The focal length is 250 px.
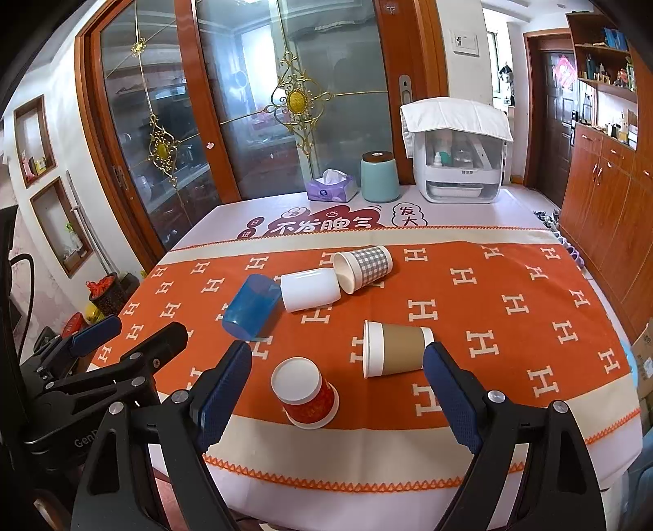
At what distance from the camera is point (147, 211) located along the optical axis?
1.070m

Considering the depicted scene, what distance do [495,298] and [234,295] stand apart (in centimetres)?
51.0

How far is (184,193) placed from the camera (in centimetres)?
99.7

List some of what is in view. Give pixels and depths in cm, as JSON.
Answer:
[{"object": "blue plastic cup", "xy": [251, 306], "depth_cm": 39.0}, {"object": "red paper cup", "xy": [306, 394], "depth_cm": 23.7}, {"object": "white cup", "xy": [310, 288], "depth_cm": 40.4}, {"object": "checked cup", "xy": [363, 266], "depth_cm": 41.3}, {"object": "brown-sleeved cup", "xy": [396, 347], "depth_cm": 28.7}]

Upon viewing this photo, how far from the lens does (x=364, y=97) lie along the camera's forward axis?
2.154ft

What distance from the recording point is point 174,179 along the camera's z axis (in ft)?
3.049

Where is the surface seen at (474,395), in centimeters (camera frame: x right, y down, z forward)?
(5.1, 4.2, 7.6)

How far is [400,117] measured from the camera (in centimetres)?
67.4

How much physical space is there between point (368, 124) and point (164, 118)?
0.917 meters

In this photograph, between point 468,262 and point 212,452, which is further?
point 468,262

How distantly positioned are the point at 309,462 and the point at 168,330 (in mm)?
230

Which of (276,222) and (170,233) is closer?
(276,222)

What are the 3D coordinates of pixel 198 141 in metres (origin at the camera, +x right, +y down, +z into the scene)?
(-0.593, -0.594, 0.821)

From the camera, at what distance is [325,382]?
27.3 centimetres

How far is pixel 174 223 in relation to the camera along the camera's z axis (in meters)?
1.236

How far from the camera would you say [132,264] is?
123.2 cm

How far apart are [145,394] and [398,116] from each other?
885 mm

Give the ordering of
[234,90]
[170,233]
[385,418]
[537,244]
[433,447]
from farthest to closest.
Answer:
[170,233] > [234,90] > [537,244] > [385,418] > [433,447]
